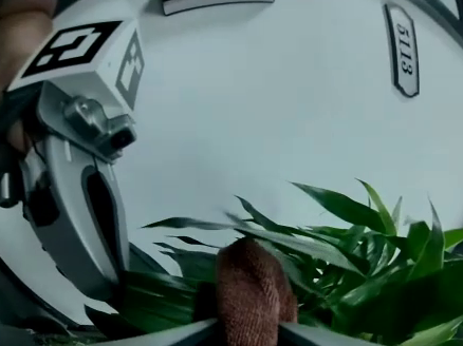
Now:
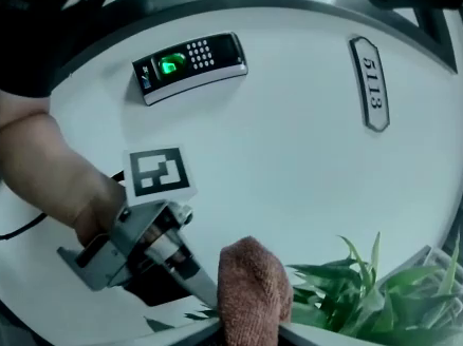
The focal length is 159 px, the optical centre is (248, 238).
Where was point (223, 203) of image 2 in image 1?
[229, 123]
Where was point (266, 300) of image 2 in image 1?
on the gripper
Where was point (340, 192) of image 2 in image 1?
[362, 147]
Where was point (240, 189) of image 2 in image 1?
[251, 111]
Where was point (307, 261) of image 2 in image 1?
[314, 223]
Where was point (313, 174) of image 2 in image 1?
[335, 116]
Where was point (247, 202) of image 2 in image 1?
[257, 128]
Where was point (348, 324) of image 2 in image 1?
[367, 281]
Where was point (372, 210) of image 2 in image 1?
[392, 182]
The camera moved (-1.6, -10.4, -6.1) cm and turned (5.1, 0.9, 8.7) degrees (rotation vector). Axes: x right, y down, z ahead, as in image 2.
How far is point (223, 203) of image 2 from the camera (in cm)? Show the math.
Match in image 1: (229, 123)
Lens distortion: too large to triangulate
Depth by eye ≈ 33.1 cm
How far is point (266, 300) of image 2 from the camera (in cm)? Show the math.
Match in image 1: it moves with the camera, so can't triangulate
Depth by eye ≈ 8.1 cm
